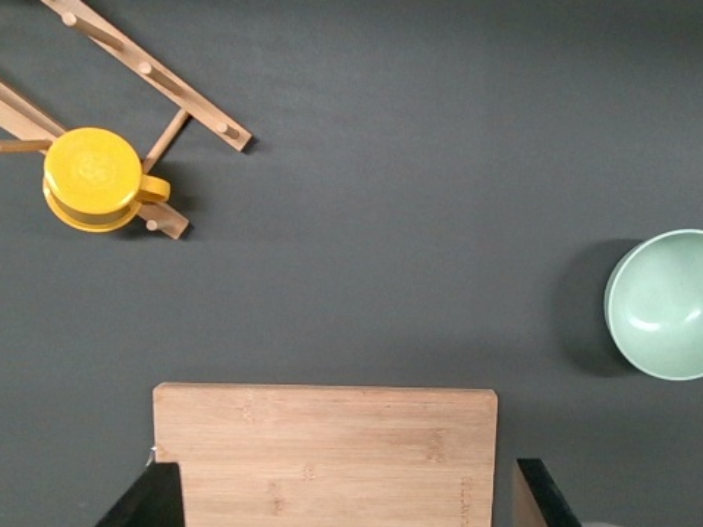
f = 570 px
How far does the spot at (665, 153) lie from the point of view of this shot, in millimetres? about 520 mm
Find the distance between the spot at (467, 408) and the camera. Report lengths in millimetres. about 539 mm
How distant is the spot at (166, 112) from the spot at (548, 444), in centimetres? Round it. about 49 cm
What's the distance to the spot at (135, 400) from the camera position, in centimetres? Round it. about 57 cm
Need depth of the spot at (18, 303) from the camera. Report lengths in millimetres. about 565 mm
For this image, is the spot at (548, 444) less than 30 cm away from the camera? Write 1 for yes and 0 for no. 0
